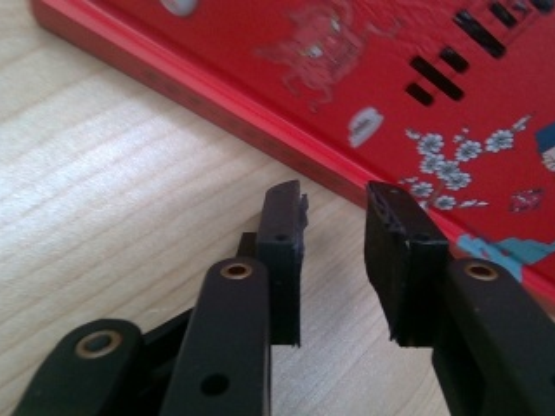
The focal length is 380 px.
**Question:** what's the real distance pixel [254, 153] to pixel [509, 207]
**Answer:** The distance of pixel [254, 153] from pixel [509, 207] is about 8.8 centimeters.

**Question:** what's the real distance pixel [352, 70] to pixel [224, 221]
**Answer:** The distance of pixel [352, 70] from pixel [224, 221] is about 5.4 centimeters.

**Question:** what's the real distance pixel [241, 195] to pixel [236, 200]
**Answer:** The distance of pixel [241, 195] from pixel [236, 200] is about 0.2 centimeters.

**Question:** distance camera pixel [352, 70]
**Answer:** Pixel [352, 70] lies at roughly 10.1 centimeters from the camera.

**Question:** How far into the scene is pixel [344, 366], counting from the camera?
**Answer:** From the lens, pixel [344, 366] is about 11.2 centimeters away.

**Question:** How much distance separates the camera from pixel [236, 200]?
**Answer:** In camera coordinates, pixel [236, 200] has a depth of 10.9 centimeters.

